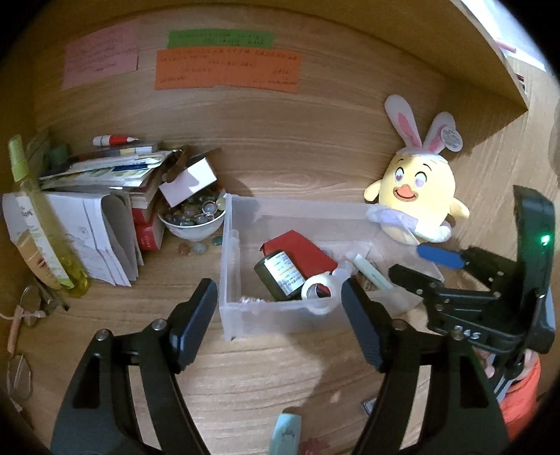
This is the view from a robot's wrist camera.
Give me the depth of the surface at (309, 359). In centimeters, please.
19.5 centimeters
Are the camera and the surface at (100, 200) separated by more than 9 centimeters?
yes
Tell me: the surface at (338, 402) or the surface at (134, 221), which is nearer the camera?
the surface at (338, 402)
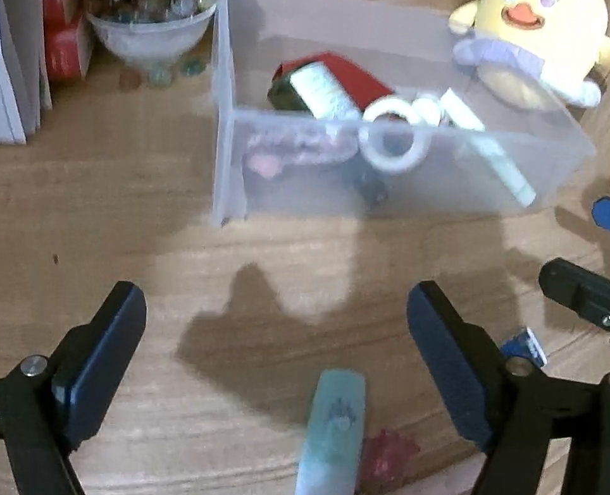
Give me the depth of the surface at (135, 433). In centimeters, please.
14.1 centimeters
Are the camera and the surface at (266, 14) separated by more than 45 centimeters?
no
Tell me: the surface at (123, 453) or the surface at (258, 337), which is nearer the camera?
the surface at (123, 453)
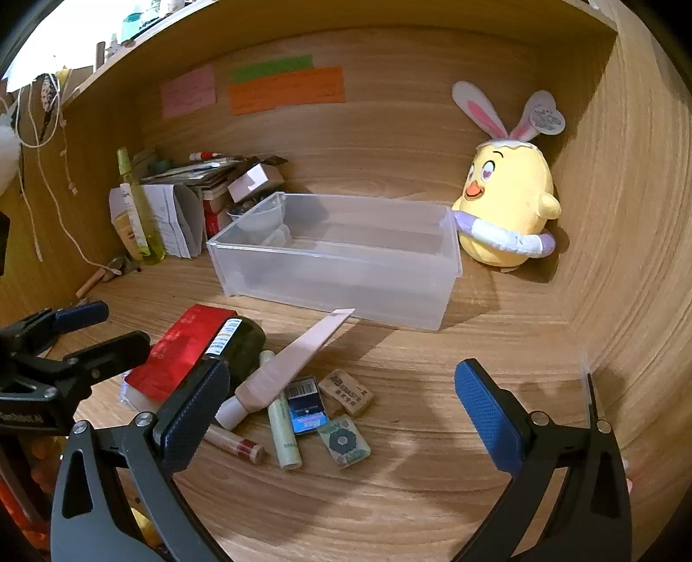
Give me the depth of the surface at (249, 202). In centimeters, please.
39.6 centimeters
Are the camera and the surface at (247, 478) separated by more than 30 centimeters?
no
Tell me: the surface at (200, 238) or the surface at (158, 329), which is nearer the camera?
the surface at (158, 329)
